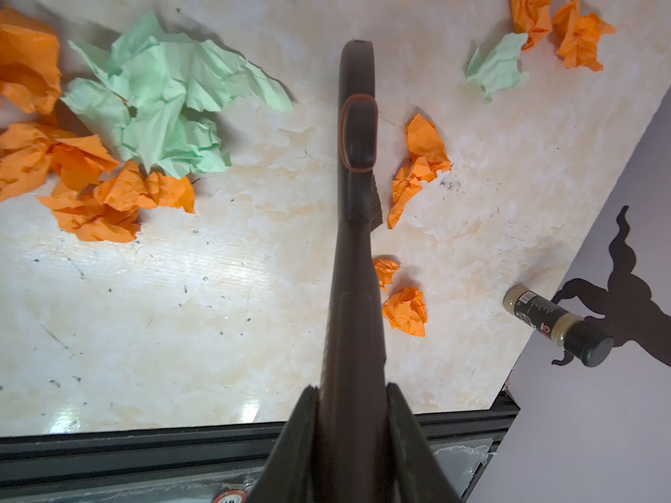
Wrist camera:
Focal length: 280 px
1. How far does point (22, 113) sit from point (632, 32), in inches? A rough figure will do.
21 inches.
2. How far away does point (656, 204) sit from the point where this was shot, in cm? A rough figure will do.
37 centimetres.
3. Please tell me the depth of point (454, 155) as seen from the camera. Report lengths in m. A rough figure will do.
0.27 metres.
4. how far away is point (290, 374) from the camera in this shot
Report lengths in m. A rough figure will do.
0.31 metres.
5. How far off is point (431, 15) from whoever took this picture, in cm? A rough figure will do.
21 centimetres.
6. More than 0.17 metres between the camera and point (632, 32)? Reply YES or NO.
YES.
